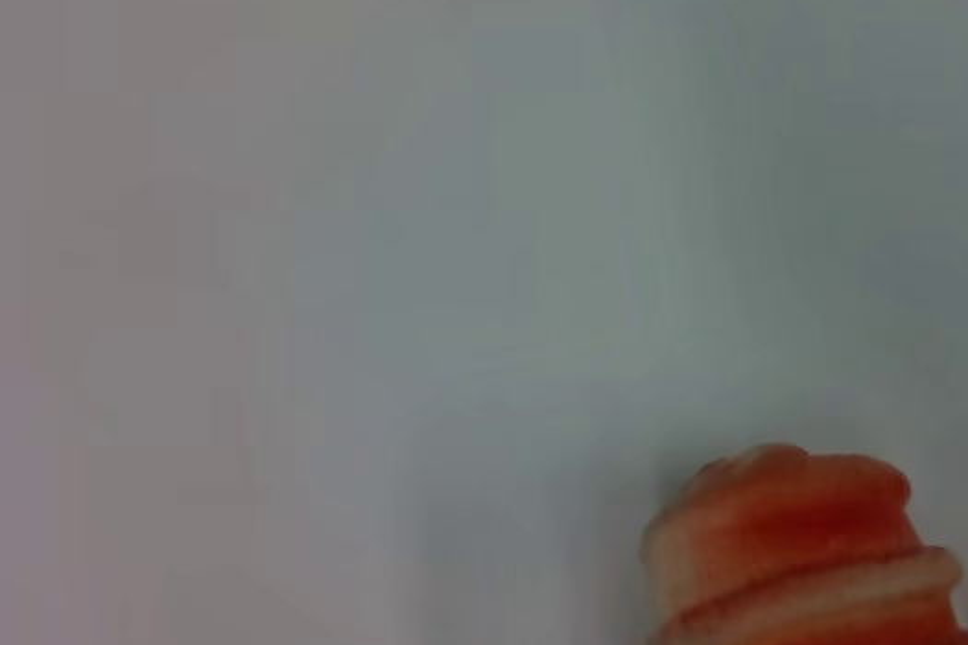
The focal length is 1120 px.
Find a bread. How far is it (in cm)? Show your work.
Position in the image: (808, 629)
Edges: (653, 592), (950, 592)
Span in the image = 950 - 653 = 297 px
Real span ≈ 5.1 cm
Depth = focal length × real span / span in the image = 1120 × 5.1 / 297 = 19.2 cm
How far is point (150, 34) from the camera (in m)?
0.227
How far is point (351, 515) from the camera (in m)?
0.208
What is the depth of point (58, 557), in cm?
19.4
